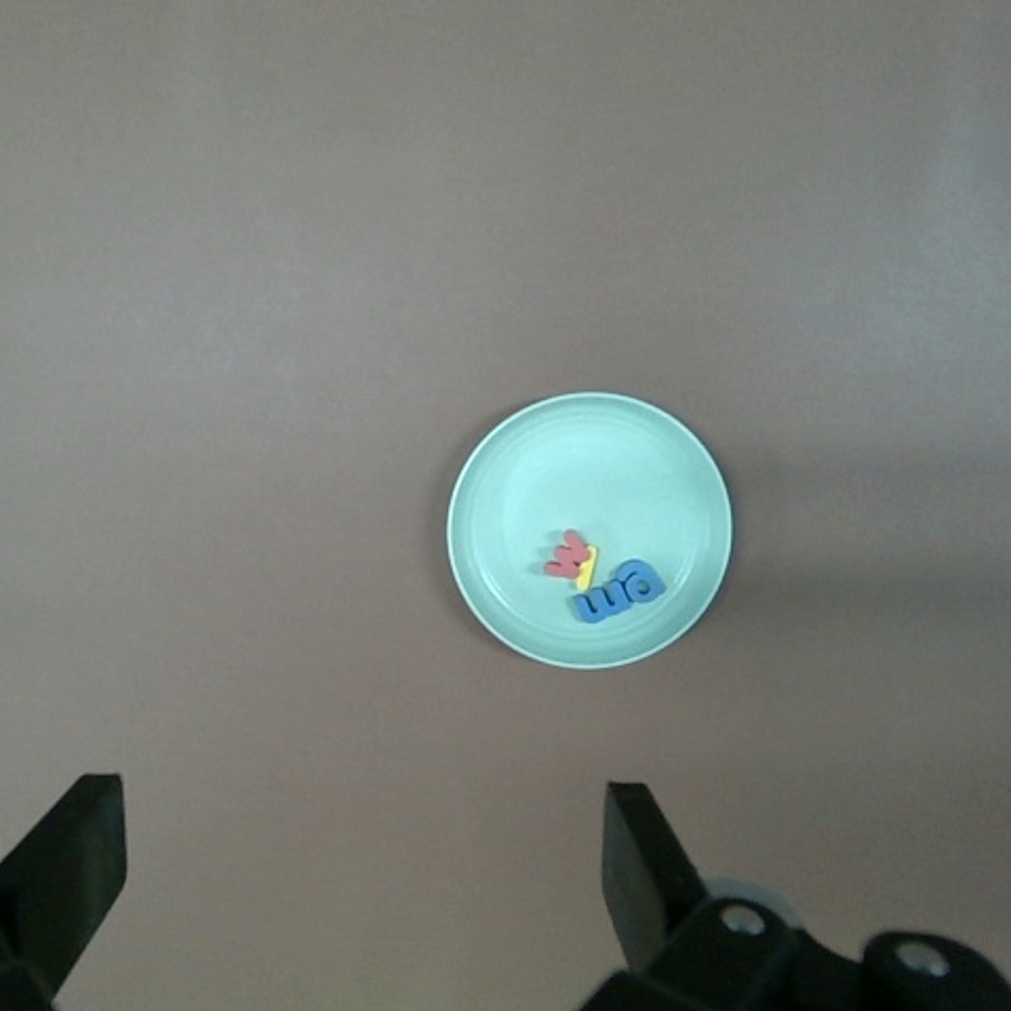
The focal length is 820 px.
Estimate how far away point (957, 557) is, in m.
0.585
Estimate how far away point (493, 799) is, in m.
0.644
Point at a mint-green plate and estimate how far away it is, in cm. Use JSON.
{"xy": [609, 468], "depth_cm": 59.5}
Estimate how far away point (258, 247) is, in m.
0.595
